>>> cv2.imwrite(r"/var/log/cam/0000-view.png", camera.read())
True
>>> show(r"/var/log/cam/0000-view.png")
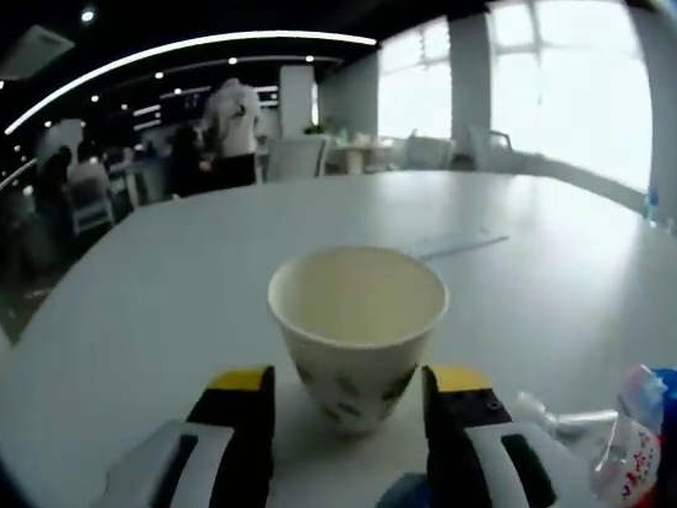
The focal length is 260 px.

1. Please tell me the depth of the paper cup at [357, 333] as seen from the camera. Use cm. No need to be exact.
The estimated depth of the paper cup at [357, 333] from the camera is 13 centimetres.
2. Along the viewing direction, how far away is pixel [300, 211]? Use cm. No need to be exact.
The camera is separated from pixel [300, 211] by 47 centimetres.
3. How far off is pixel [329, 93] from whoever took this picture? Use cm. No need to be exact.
Looking through the camera, pixel [329, 93] is about 526 centimetres away.
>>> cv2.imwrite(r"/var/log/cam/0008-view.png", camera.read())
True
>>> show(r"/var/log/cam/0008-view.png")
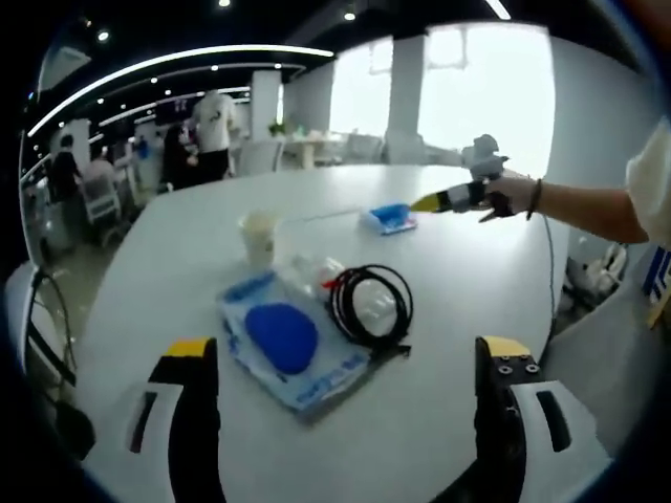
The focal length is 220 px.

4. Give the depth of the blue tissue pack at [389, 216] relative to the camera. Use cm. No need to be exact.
The blue tissue pack at [389, 216] lies at roughly 54 centimetres from the camera.
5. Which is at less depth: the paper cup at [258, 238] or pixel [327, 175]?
Of pixel [327, 175] and the paper cup at [258, 238], the one nearer the lens is the paper cup at [258, 238].
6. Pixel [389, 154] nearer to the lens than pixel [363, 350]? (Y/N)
N.
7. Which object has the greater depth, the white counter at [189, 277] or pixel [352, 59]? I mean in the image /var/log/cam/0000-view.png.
Of the two, the white counter at [189, 277] and pixel [352, 59], the farther is pixel [352, 59].
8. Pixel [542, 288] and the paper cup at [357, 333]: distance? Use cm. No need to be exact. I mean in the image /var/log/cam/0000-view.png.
The distance from pixel [542, 288] to the paper cup at [357, 333] is 23 centimetres.
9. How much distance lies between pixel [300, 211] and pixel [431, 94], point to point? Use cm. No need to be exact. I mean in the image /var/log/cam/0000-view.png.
Going straight from pixel [300, 211] to pixel [431, 94] covers 337 centimetres.
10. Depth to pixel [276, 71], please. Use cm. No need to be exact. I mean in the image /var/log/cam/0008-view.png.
The estimated depth of pixel [276, 71] from the camera is 414 centimetres.
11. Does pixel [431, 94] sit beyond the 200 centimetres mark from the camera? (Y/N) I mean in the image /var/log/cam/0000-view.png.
Y.
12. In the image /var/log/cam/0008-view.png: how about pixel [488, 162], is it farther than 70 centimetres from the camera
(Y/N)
N.
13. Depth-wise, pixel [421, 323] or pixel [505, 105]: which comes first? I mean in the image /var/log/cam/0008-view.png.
Of pixel [421, 323] and pixel [505, 105], the one in front from the camera's view is pixel [421, 323].
